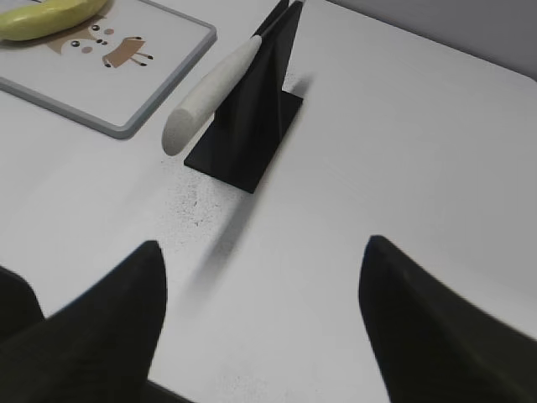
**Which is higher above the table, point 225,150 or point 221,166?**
point 225,150

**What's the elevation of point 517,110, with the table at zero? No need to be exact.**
roughly 0 centimeters

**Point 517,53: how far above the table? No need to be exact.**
roughly 3 centimeters

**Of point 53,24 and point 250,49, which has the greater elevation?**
point 250,49

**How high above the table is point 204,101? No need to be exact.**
roughly 14 centimeters

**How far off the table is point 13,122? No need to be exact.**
roughly 0 centimeters

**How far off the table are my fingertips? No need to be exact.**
roughly 22 centimeters

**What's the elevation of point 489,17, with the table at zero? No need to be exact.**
roughly 6 centimeters

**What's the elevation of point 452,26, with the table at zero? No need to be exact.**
roughly 3 centimeters

